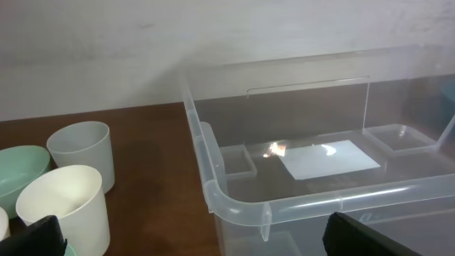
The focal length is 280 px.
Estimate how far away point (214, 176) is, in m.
0.168
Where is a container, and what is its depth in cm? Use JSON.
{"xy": [63, 195], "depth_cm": 29.2}
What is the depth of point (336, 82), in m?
0.411
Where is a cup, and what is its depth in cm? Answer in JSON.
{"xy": [91, 150], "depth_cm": 32.7}
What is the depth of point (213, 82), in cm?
38.2
